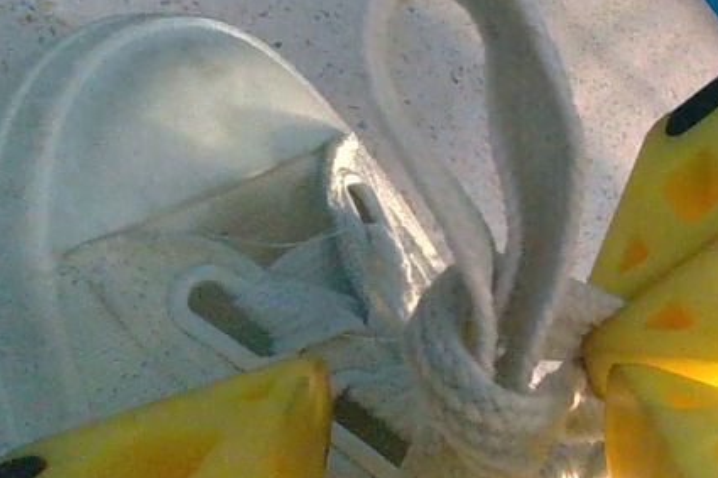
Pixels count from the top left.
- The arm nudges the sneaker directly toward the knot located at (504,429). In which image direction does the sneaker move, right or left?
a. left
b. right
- b
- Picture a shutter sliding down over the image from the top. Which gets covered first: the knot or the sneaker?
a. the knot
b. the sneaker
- b
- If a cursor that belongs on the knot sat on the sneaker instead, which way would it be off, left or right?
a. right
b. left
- b
